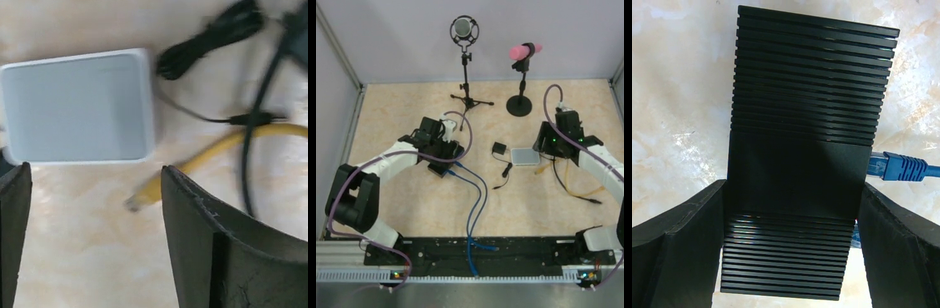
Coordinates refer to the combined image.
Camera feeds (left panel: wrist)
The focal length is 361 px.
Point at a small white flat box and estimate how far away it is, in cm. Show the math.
Position in the image: (77, 106)
Edge pixels: (70, 56), (80, 164)
Apparent size = √((80 − 70)² + (164 − 56)²) = 108 px
True size ≈ 6.9 cm
Depth = focal length × true size / apparent size = 361 × 6.9 / 108 = 23.1 cm
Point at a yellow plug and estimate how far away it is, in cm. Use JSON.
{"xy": [141, 196], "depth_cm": 25.0}
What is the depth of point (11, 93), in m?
0.240
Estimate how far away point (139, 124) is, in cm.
21.8
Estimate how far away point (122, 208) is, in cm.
25.7
